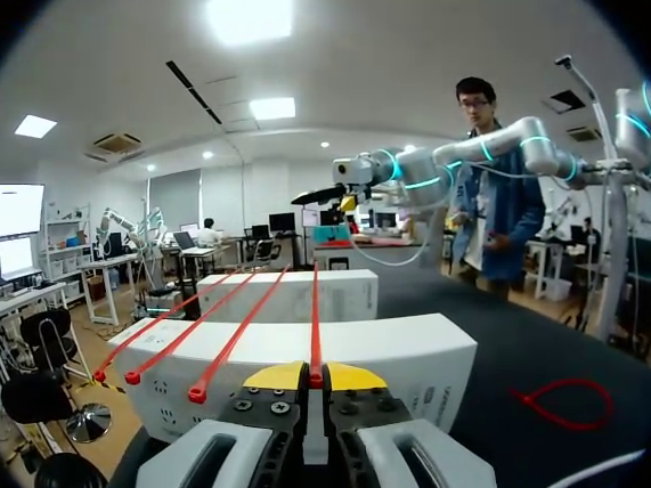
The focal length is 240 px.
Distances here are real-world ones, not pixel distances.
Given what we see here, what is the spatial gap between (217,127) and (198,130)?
0.335 metres

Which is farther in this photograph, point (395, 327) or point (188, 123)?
point (188, 123)

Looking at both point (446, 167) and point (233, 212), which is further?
point (233, 212)

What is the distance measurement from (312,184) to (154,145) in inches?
133.63

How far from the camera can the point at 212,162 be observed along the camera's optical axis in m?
4.800

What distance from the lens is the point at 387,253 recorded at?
190.3 centimetres

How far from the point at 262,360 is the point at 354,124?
4.278 meters

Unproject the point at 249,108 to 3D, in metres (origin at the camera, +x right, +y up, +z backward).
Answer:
(-1.036, 1.893, -2.857)

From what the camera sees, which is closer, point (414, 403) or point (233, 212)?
point (414, 403)

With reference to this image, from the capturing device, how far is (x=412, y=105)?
293.8 cm

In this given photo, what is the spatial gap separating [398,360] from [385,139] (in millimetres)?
4748

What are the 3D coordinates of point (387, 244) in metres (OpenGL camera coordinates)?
(0.498, -0.002, -1.914)

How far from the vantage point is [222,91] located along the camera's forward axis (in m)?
2.280

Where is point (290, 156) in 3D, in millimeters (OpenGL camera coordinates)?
(-776, 1958, -5120)

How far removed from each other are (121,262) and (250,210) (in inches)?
132.91

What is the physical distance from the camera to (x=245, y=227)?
5252 millimetres

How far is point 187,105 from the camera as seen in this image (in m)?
2.344

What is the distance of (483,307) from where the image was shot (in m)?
0.455

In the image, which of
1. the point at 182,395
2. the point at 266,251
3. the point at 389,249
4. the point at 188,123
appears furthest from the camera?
the point at 188,123

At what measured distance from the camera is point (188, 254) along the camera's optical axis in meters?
2.115

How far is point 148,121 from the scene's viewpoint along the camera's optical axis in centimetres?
236.7

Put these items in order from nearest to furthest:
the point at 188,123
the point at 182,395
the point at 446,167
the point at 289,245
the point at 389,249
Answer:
the point at 182,395 < the point at 446,167 < the point at 389,249 < the point at 188,123 < the point at 289,245

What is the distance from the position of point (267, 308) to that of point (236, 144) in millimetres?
4412
